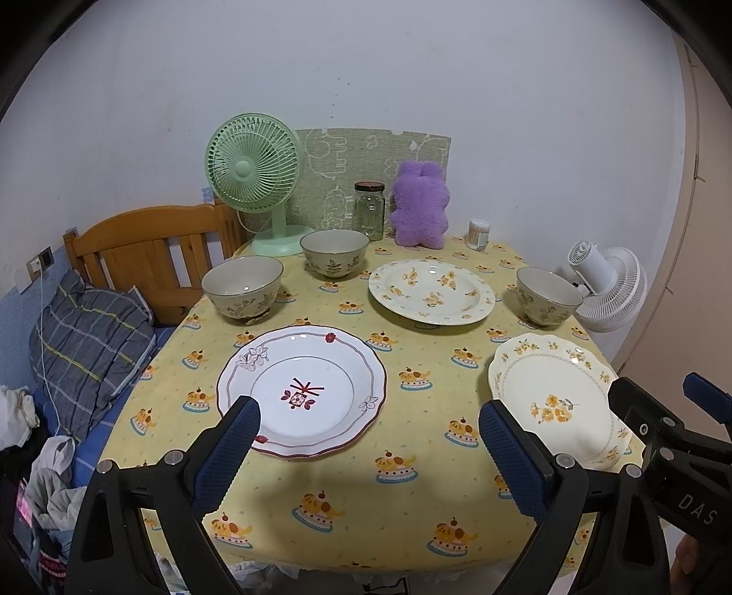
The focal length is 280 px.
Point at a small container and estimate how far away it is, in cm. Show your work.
Position in the image: (369, 193)
Edge pixels: (353, 210), (384, 212)
Span in pixels = √((384 - 353)² + (212 - 210)²) = 31 px
Real span ≈ 7.2 cm
Distance = focal length · real span / span in pixels = 280 · 7.2 / 31 = 65.0 cm
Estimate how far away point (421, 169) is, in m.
0.620
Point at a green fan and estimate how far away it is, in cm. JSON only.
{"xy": [252, 154], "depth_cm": 42.1}
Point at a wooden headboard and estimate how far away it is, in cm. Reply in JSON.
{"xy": [136, 261], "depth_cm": 73.4}
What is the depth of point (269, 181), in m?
0.462
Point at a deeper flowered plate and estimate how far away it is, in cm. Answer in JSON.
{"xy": [316, 383], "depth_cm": 30.7}
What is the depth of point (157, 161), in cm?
57.1
